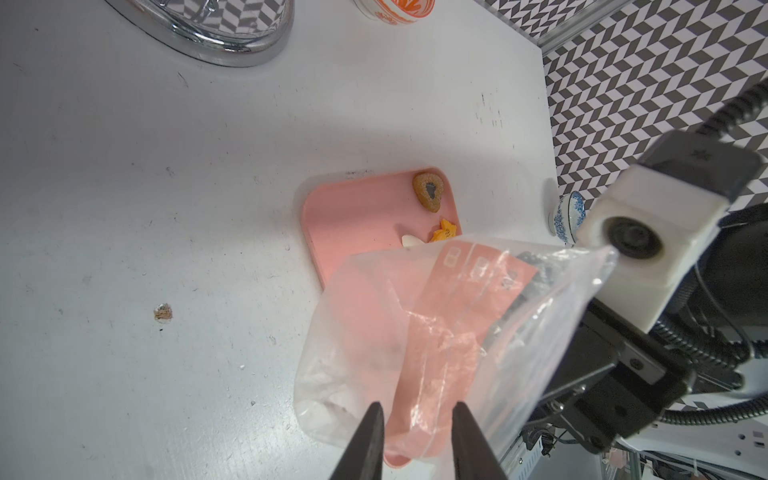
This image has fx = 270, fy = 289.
In a coordinate system for this image where y increases upward, would the brown heart get a lower y value than the crumb?
Answer: no
Suppose the gripper grabbed at its current spot and missed the crumb; from the camera's view, was the miss to the left or right of the crumb?
Answer: right
If this image were split down the middle into two tiles, which tile would lack the crumb, left or right?
Answer: right
Which is nearer to bumping into the bottom border of the picture: the crumb or the brown heart?
Answer: the crumb
